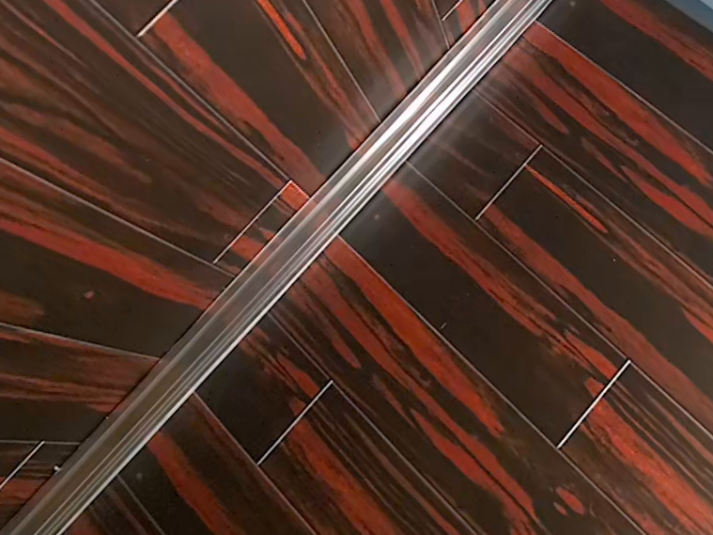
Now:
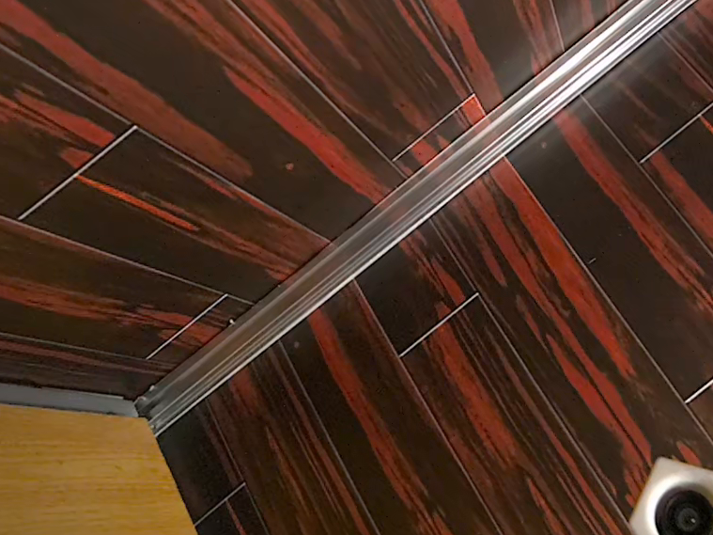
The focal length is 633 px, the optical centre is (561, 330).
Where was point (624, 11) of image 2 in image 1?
[434, 75]
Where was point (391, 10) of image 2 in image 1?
[173, 118]
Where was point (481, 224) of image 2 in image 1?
[324, 309]
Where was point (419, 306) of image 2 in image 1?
[270, 406]
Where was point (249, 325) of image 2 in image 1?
[79, 467]
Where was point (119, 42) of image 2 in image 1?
out of view
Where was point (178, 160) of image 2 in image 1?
out of view
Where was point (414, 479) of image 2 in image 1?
out of view
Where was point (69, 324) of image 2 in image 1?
out of view
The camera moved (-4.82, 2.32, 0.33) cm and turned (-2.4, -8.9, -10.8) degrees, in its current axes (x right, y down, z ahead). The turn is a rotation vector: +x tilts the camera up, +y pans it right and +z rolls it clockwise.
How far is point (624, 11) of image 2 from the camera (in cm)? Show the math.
In image 1: (434, 75)
Lens distortion: small, but non-square pixels can throw off triangulation
Depth by eye ≈ 70.5 cm
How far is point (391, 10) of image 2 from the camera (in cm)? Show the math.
In image 1: (173, 118)
Lens distortion: small, but non-square pixels can throw off triangulation
Depth by eye ≈ 51.7 cm
